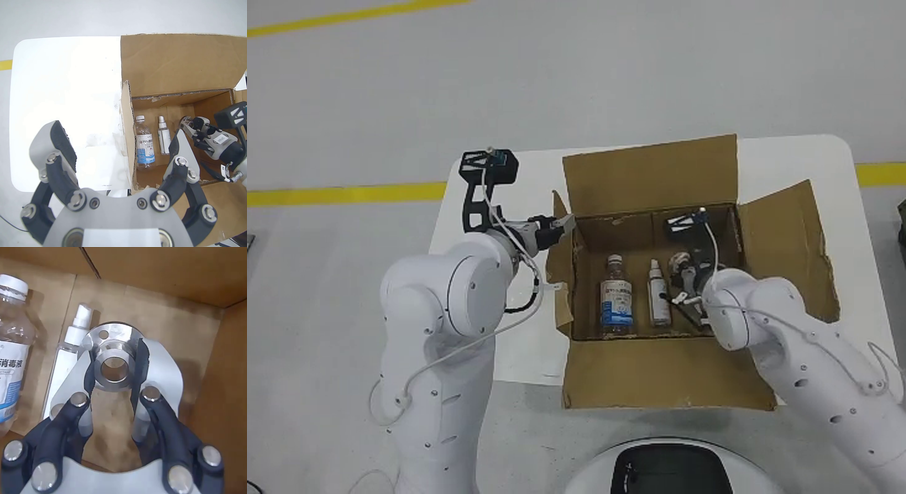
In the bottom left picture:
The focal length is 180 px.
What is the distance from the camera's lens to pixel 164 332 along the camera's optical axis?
0.20m

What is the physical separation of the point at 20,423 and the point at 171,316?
234mm

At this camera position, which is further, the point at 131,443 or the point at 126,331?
the point at 131,443

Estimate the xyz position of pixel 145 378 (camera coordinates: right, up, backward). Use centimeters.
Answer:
(1.0, -0.4, -9.4)

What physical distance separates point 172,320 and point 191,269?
0.08 metres

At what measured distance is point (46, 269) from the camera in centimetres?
20.5

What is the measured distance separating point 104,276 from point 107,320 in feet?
0.16

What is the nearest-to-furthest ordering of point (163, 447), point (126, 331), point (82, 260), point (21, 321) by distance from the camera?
point (163, 447) < point (126, 331) < point (82, 260) < point (21, 321)

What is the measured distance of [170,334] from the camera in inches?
7.84

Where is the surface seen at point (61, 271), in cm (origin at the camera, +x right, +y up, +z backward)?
(-7.6, 11.8, -20.3)

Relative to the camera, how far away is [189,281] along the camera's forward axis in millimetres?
145

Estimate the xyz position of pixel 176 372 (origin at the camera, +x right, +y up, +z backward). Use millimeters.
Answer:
(27, -1, -94)

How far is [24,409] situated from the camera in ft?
0.77

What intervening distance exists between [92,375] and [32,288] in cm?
17.1

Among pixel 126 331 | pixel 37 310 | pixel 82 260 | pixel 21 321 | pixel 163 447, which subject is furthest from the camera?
pixel 37 310

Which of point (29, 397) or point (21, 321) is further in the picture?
point (29, 397)

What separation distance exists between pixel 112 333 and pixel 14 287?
13.2 centimetres

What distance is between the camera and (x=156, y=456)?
73mm

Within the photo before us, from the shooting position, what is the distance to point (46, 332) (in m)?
0.22

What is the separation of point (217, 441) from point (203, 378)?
80mm

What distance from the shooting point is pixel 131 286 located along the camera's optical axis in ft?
0.65

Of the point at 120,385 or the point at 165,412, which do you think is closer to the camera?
the point at 165,412

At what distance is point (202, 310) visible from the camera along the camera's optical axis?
0.19m
